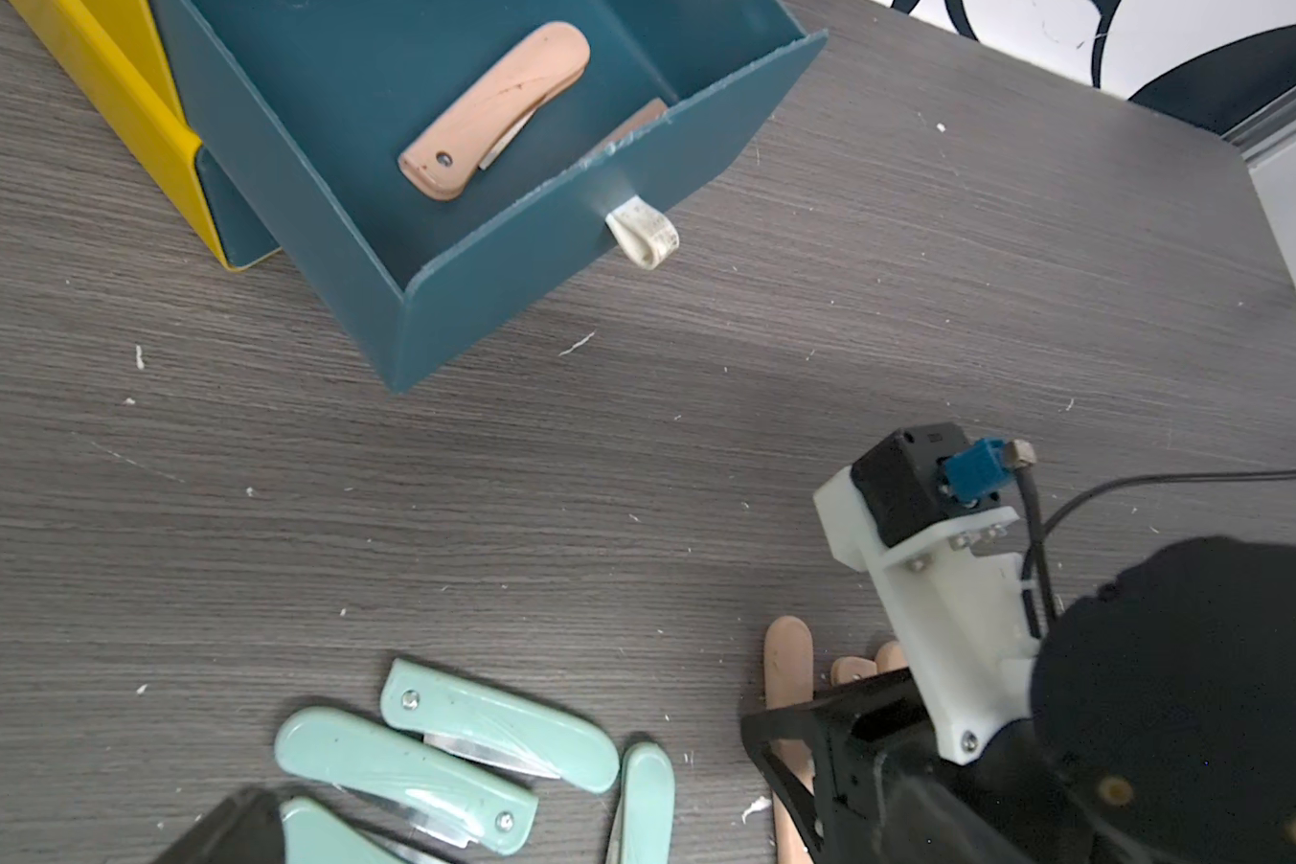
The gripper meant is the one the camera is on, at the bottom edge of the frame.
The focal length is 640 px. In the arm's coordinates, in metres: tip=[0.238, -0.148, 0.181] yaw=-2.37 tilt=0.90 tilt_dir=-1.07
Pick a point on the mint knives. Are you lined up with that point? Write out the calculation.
Mint knives: pixel (403, 774)
Going straight down, the gripper lands at: (433, 775)
Offset right in the picture ~ -0.011 m
Offset up in the picture ~ 0.001 m
Picture right, in the arm's axes = (cos(yaw), sin(yaw)) = (cos(-2.37), sin(-2.37)) = (-0.717, -0.697)
Picture up, in the arm's axes = (-sin(yaw), cos(yaw)) = (0.697, -0.717)
Move = offset right * picture right + offset up * picture up = -0.011 * (-0.717, -0.697) + 0.001 * (0.697, -0.717) = (0.009, 0.007) m
New position = tip + move = (0.238, -0.148) + (0.009, 0.007) = (0.247, -0.141) m
Distance to move = sqrt(0.009**2 + 0.007**2) = 0.011 m
Lined up (within 0.02 m)? 0.011 < 0.02, so yes
